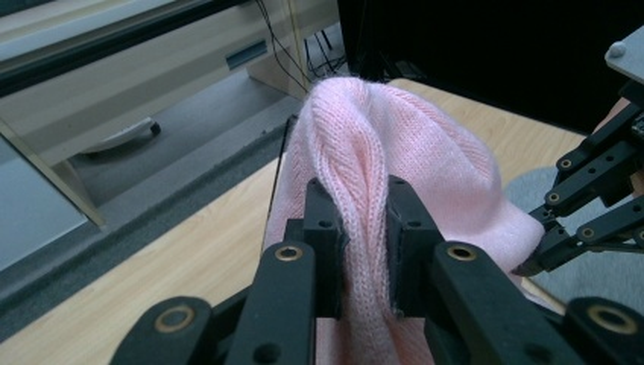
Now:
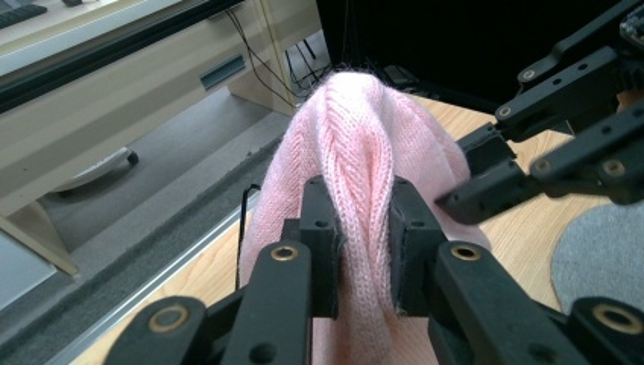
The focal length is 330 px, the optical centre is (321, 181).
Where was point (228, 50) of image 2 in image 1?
[254, 34]
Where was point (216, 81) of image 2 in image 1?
[239, 62]
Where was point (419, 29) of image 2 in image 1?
[430, 28]
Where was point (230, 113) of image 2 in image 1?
[247, 94]
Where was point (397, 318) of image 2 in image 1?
moved
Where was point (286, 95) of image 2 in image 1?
[302, 80]
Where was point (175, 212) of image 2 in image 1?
[193, 178]
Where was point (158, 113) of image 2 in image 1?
[186, 86]
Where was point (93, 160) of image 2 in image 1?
[126, 124]
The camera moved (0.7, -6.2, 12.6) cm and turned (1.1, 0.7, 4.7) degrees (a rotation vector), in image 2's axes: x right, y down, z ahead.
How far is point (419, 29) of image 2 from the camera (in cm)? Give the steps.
Same point in image 1: (430, 28)
Lens distortion: small
Corrected for the turn = (430, 28) rotated by (-1.1, -0.7, -4.7) degrees = (412, 28)
Shift in x = 412 - 419 = -7 px, too small to triangulate
Depth by eye ≈ 131.5 cm
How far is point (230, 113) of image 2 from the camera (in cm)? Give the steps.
Same point in image 1: (247, 94)
Lens distortion: small
Corrected for the turn = (247, 94) rotated by (-1.1, -0.7, -4.7) degrees = (236, 107)
Shift in x = 236 - 230 = 6 px, too small to triangulate
Depth by eye ≈ 183.3 cm
